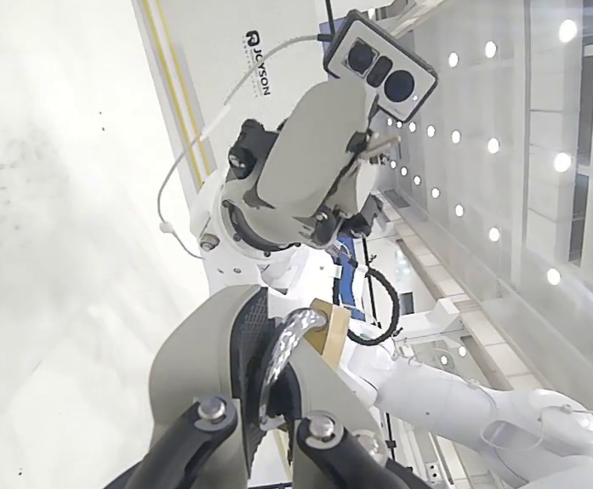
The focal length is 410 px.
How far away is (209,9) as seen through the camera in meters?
2.879

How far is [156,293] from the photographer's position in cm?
49.7

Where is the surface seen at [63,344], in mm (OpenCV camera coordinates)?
(-185, 77, 303)

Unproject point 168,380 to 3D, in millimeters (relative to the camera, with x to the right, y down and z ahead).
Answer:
(-33, 34, 98)

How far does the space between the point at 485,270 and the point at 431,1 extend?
3748 mm

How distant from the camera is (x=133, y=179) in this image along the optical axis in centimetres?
49.9

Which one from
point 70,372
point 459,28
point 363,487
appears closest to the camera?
point 363,487

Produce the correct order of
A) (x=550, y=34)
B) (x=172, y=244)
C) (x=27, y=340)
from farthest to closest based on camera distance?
1. (x=550, y=34)
2. (x=172, y=244)
3. (x=27, y=340)

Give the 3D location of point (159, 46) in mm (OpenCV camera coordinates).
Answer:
(-904, -1292, 2882)

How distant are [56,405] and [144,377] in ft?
0.462

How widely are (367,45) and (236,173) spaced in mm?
117

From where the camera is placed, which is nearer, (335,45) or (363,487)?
(363,487)

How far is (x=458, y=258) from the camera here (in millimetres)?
6945

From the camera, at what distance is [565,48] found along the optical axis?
4.589 meters

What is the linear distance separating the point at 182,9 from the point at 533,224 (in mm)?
4690

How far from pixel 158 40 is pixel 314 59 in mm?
1028

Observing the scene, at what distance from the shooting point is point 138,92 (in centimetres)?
58.1

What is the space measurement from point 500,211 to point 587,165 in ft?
4.893

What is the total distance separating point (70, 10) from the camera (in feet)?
1.424

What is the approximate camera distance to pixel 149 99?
2.013 ft

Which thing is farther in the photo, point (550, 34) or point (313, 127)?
point (550, 34)

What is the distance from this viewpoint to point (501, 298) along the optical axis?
6176 millimetres

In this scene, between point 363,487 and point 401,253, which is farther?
point 401,253
